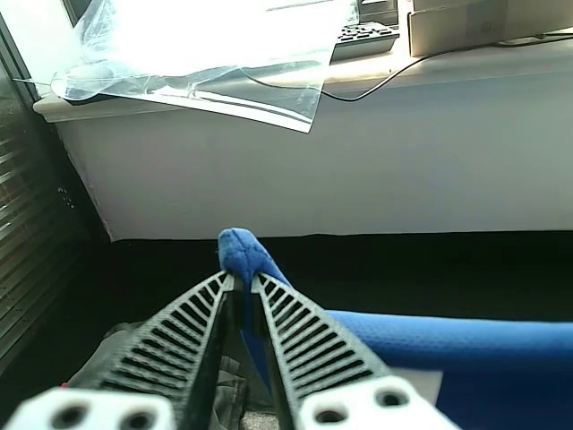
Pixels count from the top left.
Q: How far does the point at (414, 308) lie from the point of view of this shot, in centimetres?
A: 53.7 cm.
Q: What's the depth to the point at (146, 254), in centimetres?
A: 73.9 cm.
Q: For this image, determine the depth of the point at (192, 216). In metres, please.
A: 0.723 m.
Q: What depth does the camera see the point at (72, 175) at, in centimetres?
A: 73.2 cm.
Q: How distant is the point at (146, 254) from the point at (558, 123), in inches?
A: 25.8 in.
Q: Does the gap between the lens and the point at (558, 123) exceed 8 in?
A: Yes.
